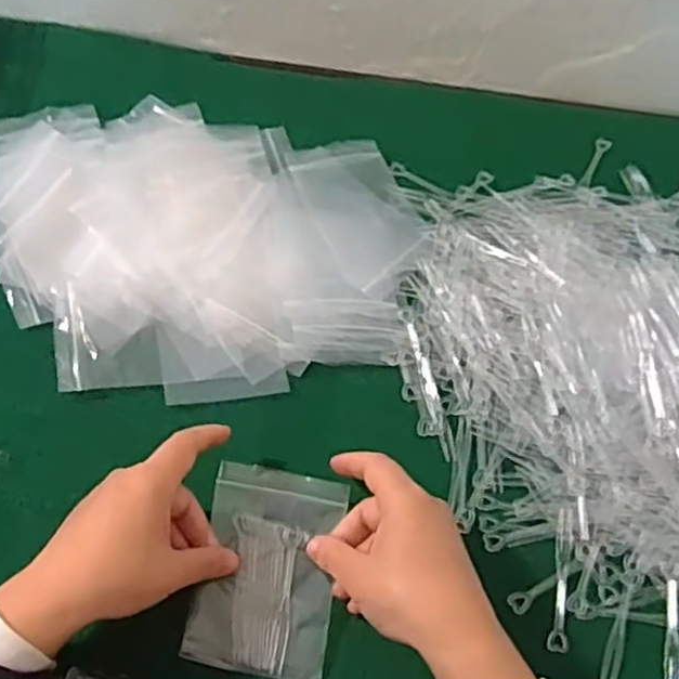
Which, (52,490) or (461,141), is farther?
(461,141)

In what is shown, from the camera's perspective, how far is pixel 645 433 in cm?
48.2

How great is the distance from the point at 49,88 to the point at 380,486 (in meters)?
0.43

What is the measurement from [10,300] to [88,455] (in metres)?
0.13

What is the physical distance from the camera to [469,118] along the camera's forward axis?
0.67m

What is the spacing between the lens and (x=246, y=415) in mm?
465

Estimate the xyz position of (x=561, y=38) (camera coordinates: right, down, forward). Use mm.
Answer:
(162, -216, 648)

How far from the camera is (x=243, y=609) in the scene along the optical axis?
0.39 m

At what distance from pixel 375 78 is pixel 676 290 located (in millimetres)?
305

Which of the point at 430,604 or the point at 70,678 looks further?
the point at 430,604

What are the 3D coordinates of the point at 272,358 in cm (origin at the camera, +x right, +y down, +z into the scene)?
(-4.6, 1.6, 48.9)

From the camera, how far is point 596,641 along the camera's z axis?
0.42 meters

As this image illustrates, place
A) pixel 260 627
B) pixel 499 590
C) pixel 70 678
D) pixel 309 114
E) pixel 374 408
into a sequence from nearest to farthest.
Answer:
pixel 70 678 < pixel 260 627 < pixel 499 590 < pixel 374 408 < pixel 309 114

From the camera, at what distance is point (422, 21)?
0.64 m

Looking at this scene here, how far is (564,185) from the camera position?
61.7 centimetres

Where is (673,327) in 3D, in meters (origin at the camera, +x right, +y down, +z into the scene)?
(0.214, 0.000, 0.521)

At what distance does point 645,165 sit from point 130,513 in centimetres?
48.8

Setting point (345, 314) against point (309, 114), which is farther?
point (309, 114)

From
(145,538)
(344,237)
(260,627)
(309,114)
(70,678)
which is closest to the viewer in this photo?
(70,678)

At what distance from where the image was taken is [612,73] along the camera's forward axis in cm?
66.5

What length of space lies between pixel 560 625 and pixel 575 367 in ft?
0.55

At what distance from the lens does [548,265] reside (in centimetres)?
54.6

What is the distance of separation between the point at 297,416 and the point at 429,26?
0.34 metres
